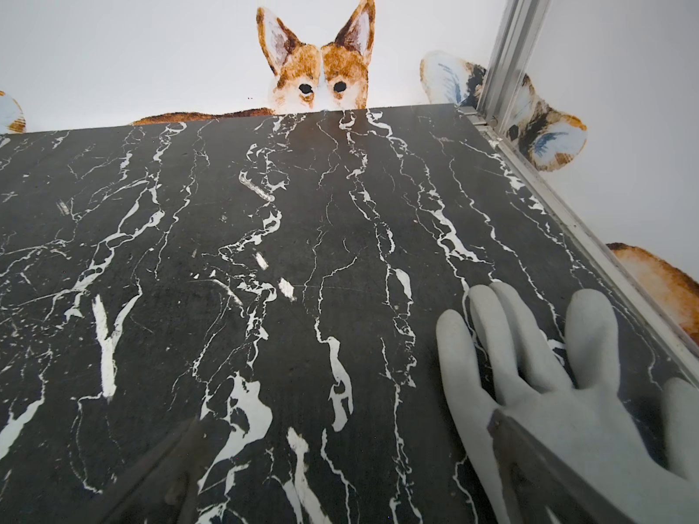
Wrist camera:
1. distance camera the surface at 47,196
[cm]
I'd estimate 28 cm.
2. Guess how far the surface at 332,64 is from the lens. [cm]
I'd say 40 cm.
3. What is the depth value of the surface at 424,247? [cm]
It's 24 cm away.
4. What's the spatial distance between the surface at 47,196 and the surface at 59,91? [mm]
approx 198 mm
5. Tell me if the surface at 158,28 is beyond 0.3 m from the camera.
yes
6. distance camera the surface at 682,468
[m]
Its depth is about 0.13 m.
